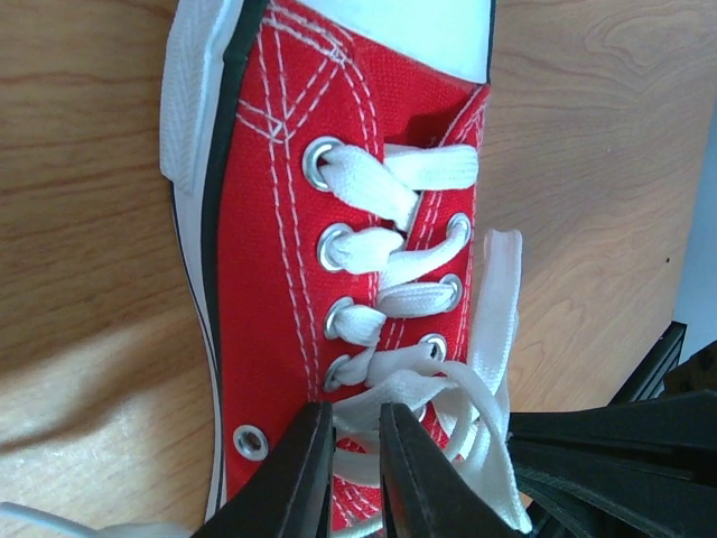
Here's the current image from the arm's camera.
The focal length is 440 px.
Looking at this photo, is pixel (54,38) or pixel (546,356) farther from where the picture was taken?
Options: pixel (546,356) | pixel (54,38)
pixel (546,356)
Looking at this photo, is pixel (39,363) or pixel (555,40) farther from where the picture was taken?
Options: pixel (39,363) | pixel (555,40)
pixel (555,40)
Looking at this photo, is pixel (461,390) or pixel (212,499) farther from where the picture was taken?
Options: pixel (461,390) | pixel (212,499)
pixel (212,499)
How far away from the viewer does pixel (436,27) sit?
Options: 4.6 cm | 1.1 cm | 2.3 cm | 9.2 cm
9.2 cm
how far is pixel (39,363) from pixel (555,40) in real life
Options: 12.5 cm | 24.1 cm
24.1 cm
